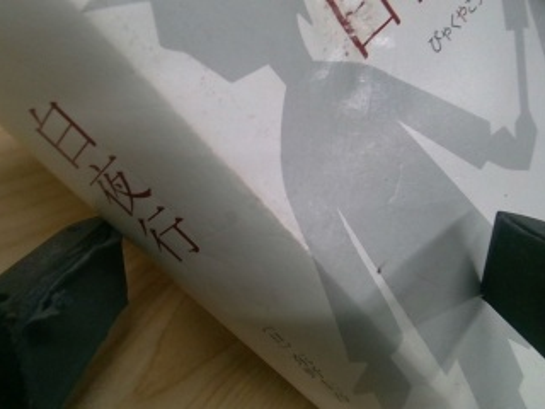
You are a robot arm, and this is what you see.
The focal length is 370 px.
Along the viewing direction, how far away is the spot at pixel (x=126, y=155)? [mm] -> 64
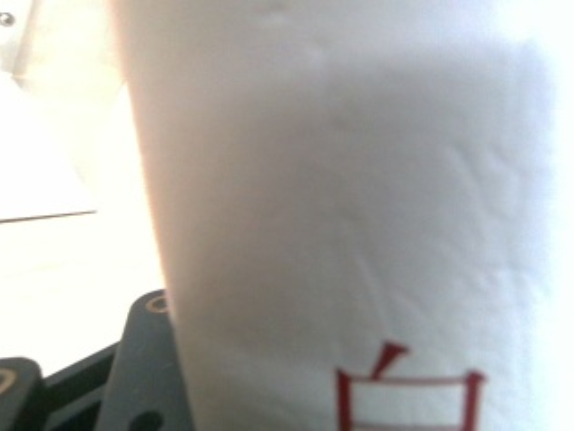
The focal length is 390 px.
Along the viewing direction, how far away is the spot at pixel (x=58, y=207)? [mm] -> 230
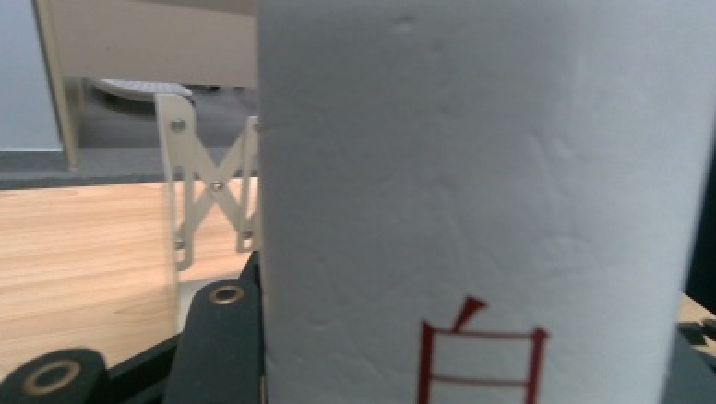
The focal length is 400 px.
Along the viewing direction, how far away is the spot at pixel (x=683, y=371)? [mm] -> 61
